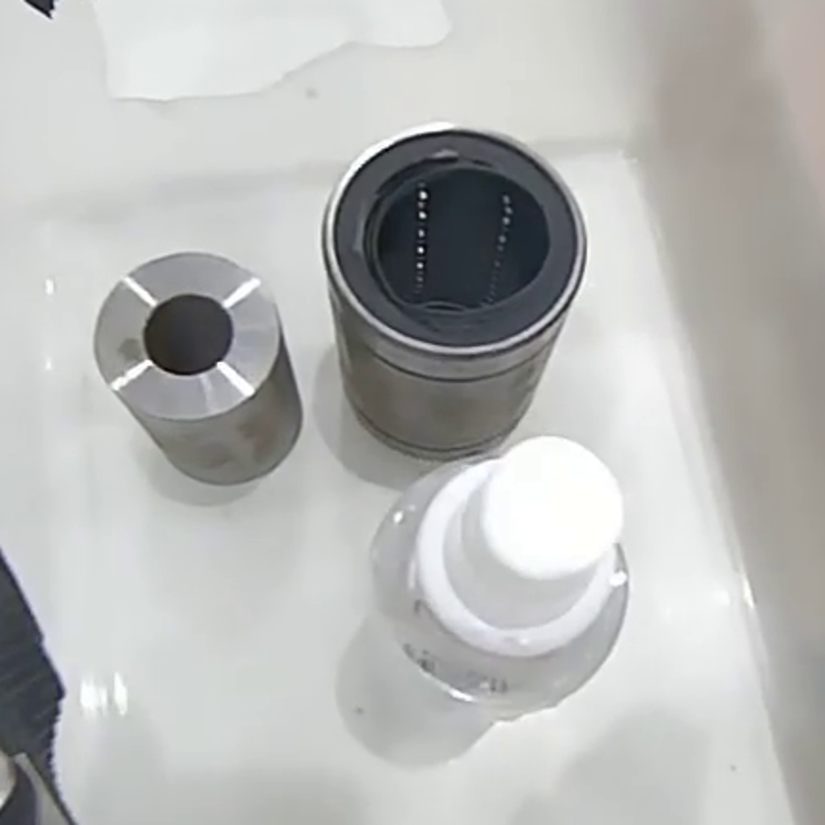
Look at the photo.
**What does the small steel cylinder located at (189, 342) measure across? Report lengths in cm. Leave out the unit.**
3.5

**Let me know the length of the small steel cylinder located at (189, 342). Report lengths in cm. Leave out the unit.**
5.5

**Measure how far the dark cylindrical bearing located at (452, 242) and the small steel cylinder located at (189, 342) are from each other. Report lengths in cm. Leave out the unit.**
6.0

